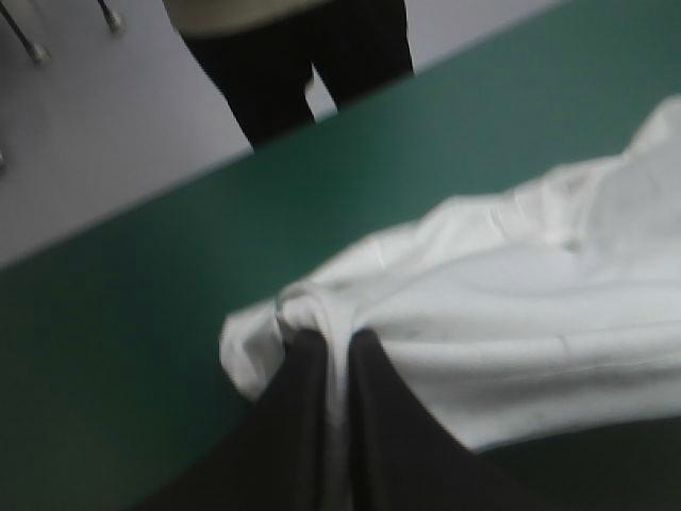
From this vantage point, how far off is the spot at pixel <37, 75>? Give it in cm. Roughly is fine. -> 231
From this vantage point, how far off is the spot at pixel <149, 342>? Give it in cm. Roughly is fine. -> 51
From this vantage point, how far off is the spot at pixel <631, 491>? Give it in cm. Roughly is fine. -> 37
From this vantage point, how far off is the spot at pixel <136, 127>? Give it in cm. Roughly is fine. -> 201
